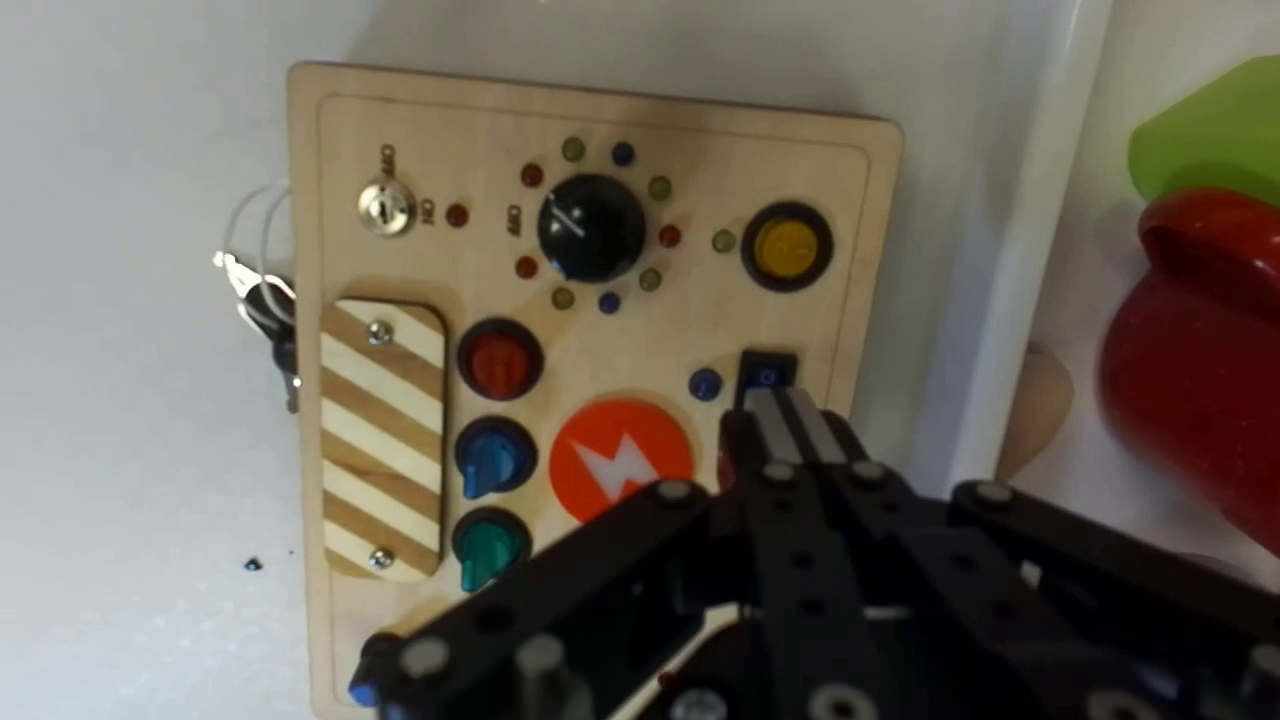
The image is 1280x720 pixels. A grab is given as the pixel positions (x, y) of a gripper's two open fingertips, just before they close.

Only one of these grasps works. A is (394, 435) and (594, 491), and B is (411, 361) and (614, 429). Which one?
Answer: A

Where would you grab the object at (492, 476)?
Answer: [[447, 420], [533, 509]]

